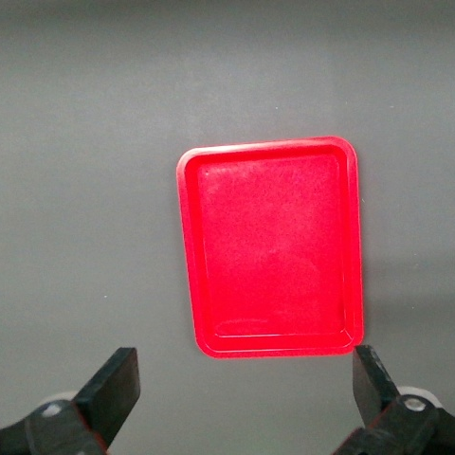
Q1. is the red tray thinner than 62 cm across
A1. yes

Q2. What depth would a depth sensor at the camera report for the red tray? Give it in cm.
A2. 56.8

